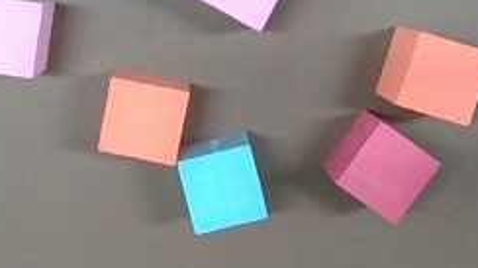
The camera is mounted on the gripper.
Question: Suppose the reddish-pink block at pixel column 379, row 165 gets bumped rightward in the photo. Does that move it toward the centre?
[1] yes [2] no
Answer: 2

Question: Suppose the image is mirrored top-to-bottom; is the reddish-pink block at pixel column 379, row 165 then positioned lower in it than the orange block at pixel column 433, row 75?
[1] yes [2] no
Answer: 2

